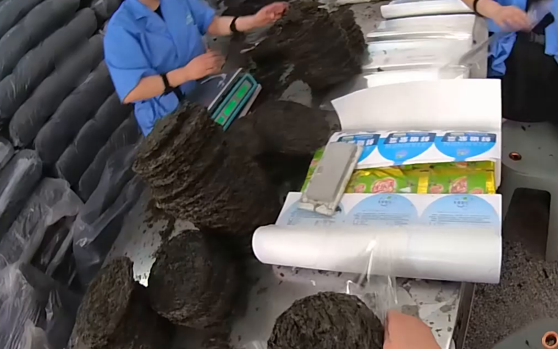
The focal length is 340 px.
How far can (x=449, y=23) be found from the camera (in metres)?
1.130

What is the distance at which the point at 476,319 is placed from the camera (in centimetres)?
100.6

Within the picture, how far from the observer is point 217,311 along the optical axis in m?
0.664

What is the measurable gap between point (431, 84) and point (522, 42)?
47.6 centimetres

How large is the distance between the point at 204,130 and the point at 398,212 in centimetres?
41.9

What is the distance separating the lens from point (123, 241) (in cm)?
112.6

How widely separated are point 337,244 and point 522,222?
118.3 cm

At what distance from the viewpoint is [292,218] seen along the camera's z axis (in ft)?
2.449

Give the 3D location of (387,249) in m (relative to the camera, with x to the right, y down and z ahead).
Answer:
(0.178, 0.124, 0.529)

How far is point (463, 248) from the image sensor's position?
0.477 m

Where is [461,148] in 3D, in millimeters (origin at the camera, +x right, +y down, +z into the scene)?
(368, -62, 620)

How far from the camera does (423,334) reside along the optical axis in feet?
1.224

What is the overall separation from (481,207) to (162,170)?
62.1cm

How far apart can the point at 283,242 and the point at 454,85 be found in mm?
525

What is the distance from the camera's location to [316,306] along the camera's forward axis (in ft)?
1.555

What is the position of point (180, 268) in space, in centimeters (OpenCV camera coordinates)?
(-21.5, 18.7, 67.7)

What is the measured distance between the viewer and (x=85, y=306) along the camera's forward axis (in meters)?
0.657
